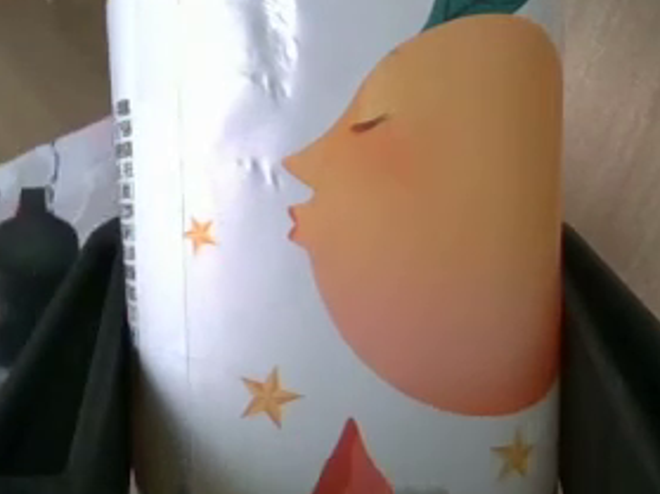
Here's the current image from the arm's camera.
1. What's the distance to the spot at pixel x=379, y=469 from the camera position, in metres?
around 0.095 metres
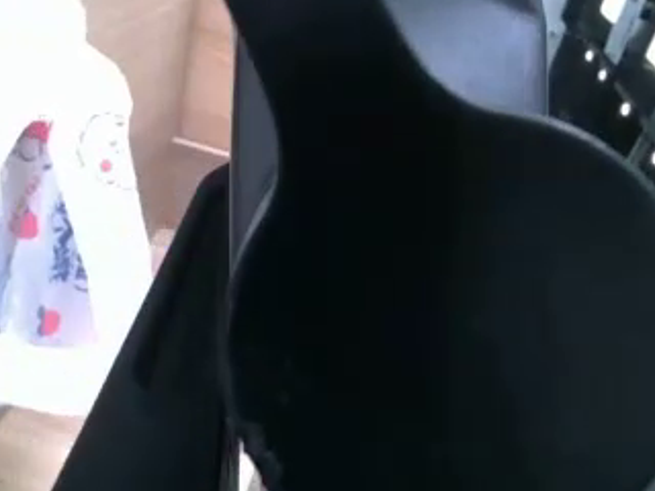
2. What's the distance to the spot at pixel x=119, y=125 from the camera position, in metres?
around 0.535 metres
